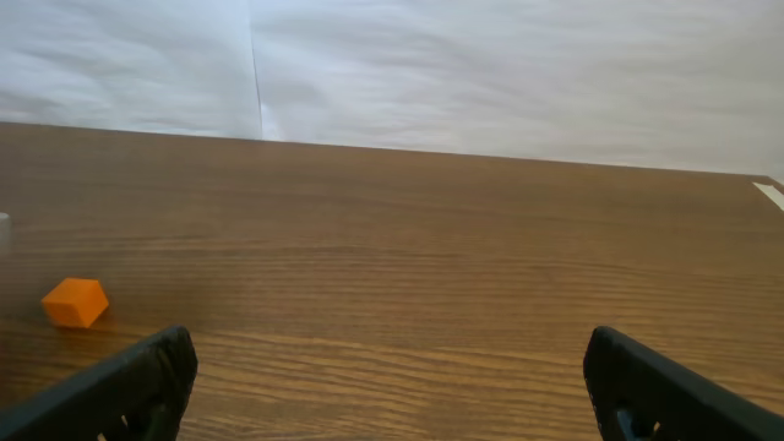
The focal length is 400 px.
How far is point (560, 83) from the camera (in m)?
0.57
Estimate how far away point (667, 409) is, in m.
0.07
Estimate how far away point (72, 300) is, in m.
0.30
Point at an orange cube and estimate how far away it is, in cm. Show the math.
Position in the image: (75, 301)
Edge pixels: (59, 285), (93, 320)
Size in the image = √((93 − 59)² + (320 − 285)²) = 49 px
Real size ≈ 3.8 cm
Depth = focal length × real size / size in the image = 400 × 3.8 / 49 = 31.0 cm
